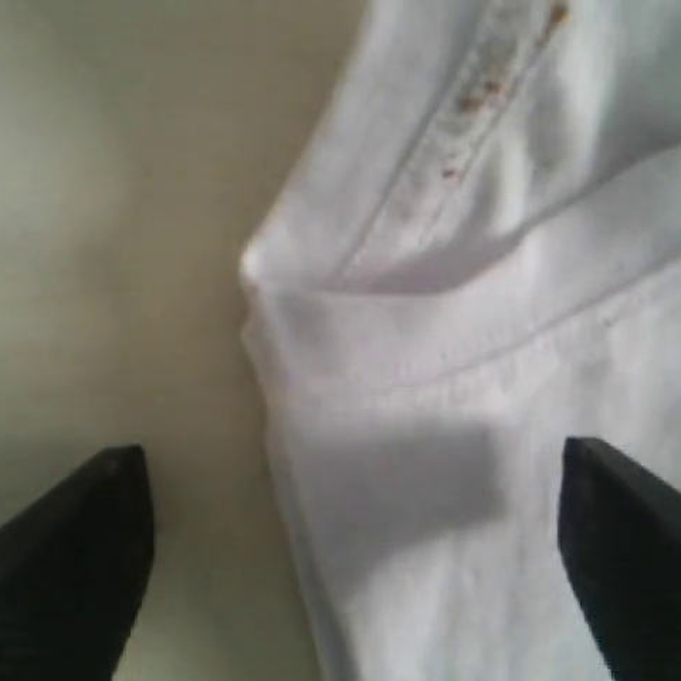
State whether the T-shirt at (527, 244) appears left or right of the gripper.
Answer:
That's right.
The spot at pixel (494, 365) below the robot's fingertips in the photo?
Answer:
No.
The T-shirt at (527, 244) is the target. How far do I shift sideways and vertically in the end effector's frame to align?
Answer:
It's 0.034 m to the right and 0.036 m up in the gripper's frame.
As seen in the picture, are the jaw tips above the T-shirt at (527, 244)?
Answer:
No.
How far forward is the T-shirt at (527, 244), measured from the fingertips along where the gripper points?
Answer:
About 0.029 m along the axis.
